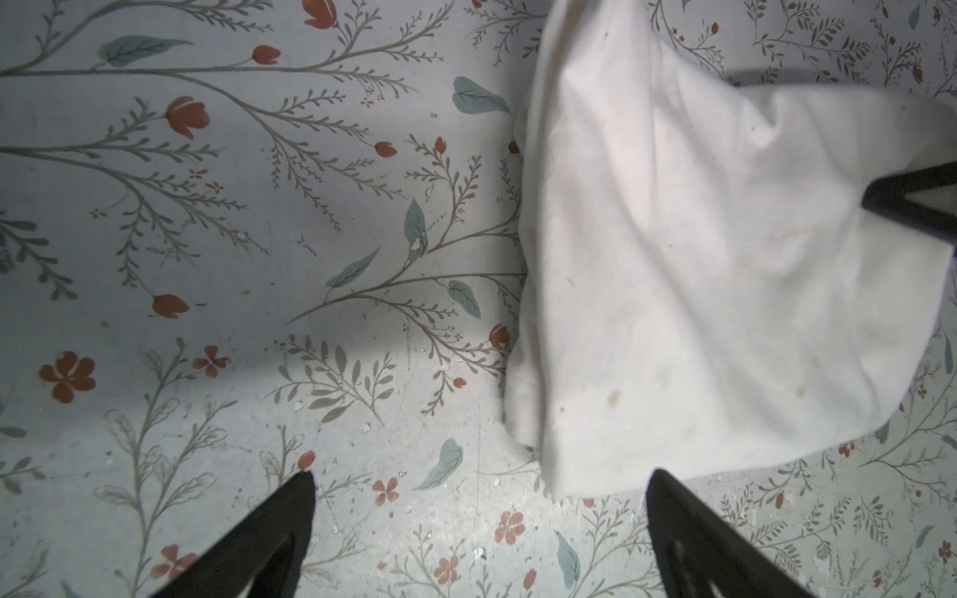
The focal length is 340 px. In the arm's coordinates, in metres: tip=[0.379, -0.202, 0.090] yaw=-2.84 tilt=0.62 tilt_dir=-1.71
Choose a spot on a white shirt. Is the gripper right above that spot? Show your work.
White shirt: pixel (724, 285)
Where the gripper would land: (431, 423)
Offset right in the image ≈ 0.176 m
Offset up in the image ≈ 0.069 m
Image right, in the arm's axes = (cos(yaw), sin(yaw)) = (cos(-2.84), sin(-2.84)) = (-0.955, -0.297)
Image up, in the arm's axes = (-sin(yaw), cos(yaw)) = (0.297, -0.955)
Move = offset right × image right + offset up × image up = 0.176 × (-0.955, -0.297) + 0.069 × (0.297, -0.955) = (-0.148, -0.118) m
New position = tip + move = (0.379, -0.202) + (-0.148, -0.118) = (0.231, -0.320) m
Distance to move = √((-0.148)² + (-0.118)²) = 0.189 m
Lined up (within 0.02 m)? 0.189 ≥ 0.02, so no
